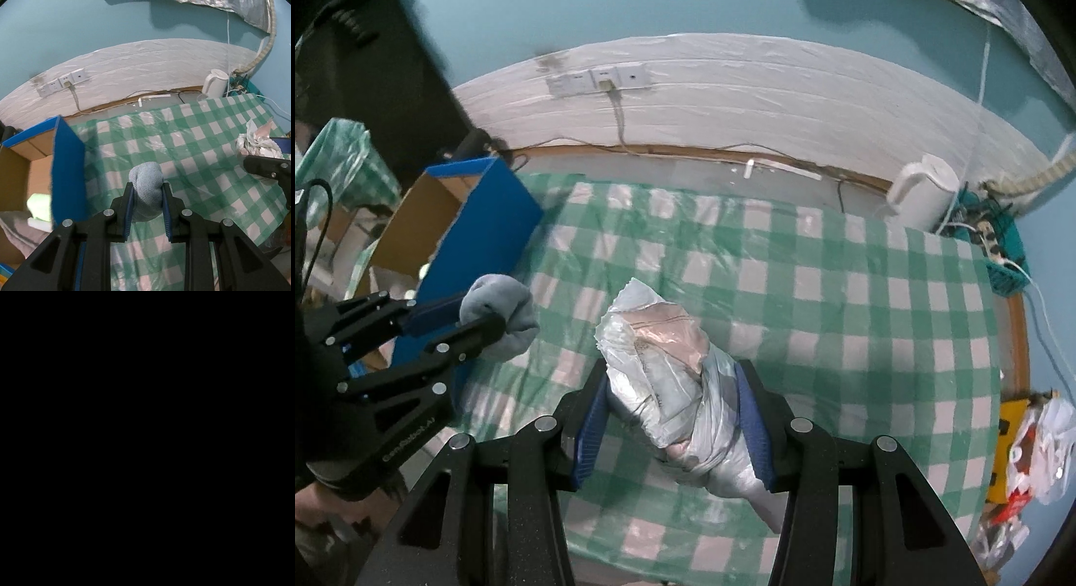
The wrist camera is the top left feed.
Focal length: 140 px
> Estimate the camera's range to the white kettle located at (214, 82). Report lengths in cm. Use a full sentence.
Relative to the camera, the white kettle located at (214, 82) sits at a depth of 69.0 cm.
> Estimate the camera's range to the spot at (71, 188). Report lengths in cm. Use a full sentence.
Relative to the camera, the spot at (71, 188) sits at a depth of 19.5 cm.
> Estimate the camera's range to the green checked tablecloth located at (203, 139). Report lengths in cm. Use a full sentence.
Relative to the camera, the green checked tablecloth located at (203, 139) sits at a depth of 31.4 cm.
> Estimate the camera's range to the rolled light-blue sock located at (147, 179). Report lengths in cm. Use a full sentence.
Relative to the camera, the rolled light-blue sock located at (147, 179) sits at a depth of 11.1 cm.
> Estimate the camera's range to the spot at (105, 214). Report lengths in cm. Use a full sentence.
Relative to the camera, the spot at (105, 214) sits at a depth of 7.2 cm.
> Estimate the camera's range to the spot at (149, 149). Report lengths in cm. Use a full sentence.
Relative to the camera, the spot at (149, 149) sits at a depth of 29.7 cm.
